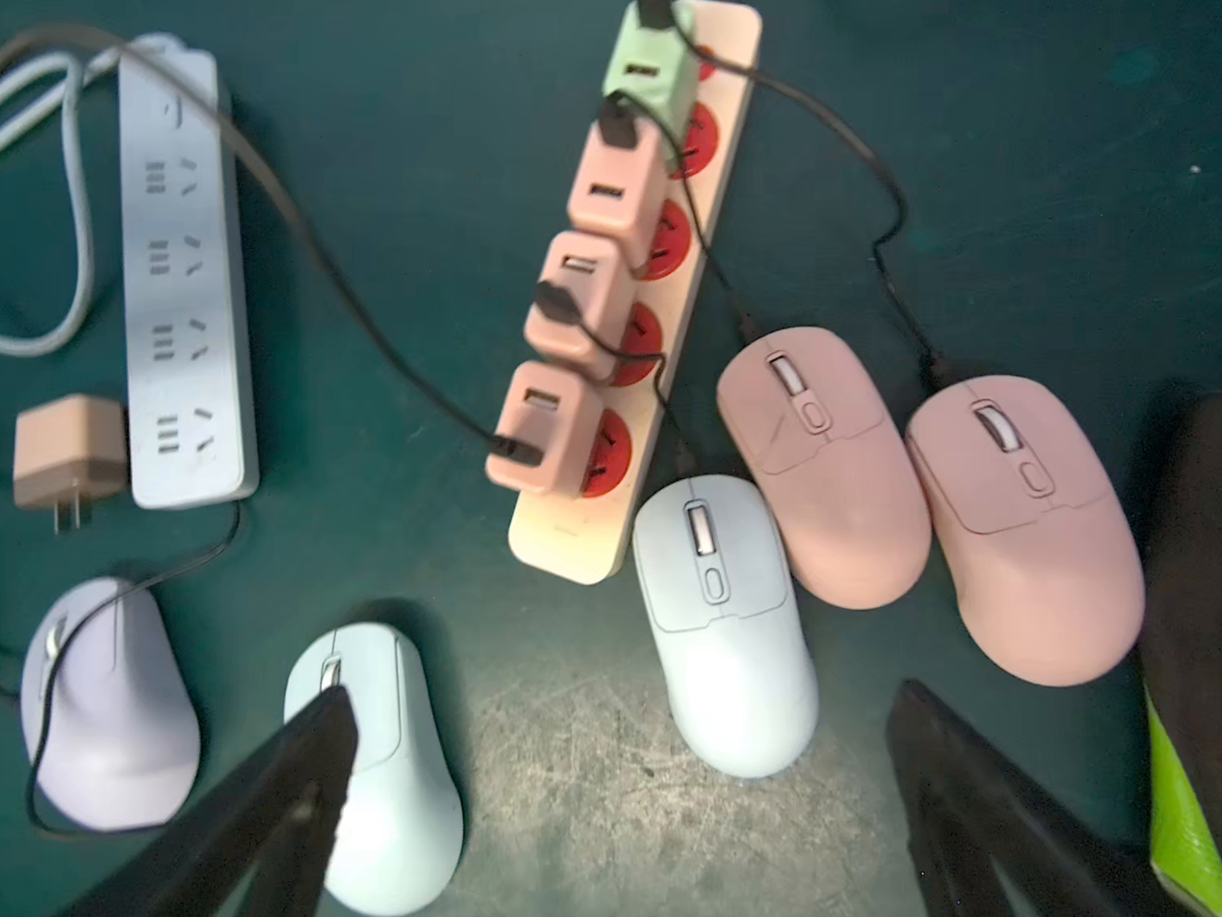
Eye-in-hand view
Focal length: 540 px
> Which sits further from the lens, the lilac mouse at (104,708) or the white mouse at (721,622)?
lilac mouse
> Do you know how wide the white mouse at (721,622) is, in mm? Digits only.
56
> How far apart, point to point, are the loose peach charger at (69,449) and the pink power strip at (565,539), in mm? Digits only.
259
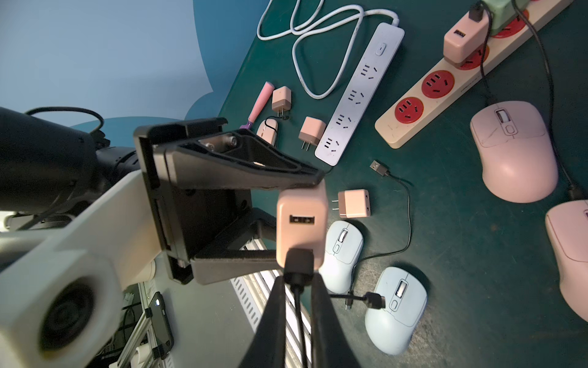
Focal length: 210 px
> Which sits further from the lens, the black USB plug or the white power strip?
white power strip
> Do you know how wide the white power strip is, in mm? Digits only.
45
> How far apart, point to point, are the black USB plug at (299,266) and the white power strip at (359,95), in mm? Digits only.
315
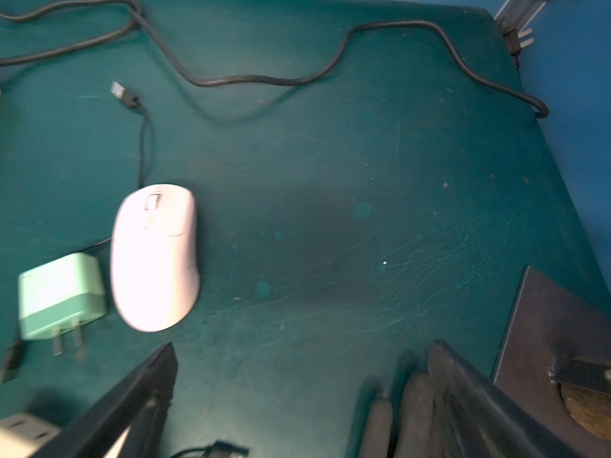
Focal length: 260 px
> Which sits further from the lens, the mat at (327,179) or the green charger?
mat
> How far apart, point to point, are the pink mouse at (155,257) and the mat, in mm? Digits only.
174
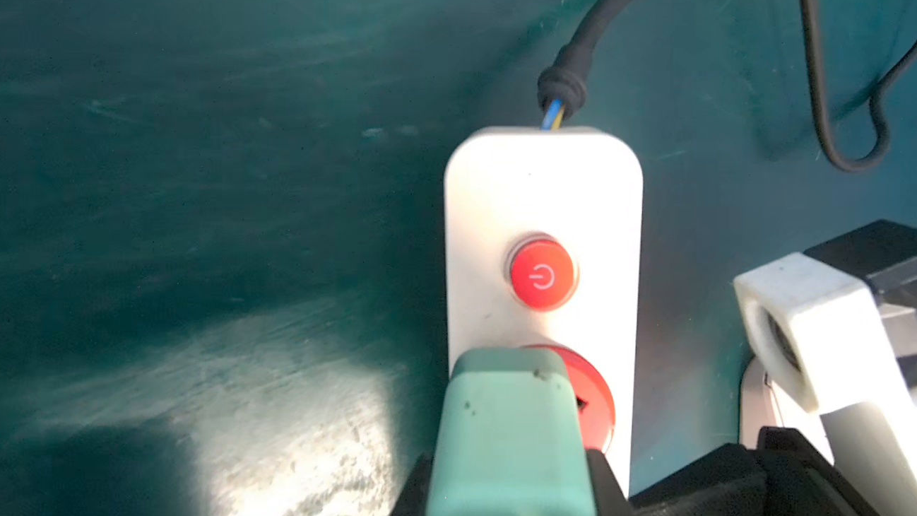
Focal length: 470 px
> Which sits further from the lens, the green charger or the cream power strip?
cream power strip
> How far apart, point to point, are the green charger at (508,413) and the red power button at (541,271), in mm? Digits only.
30
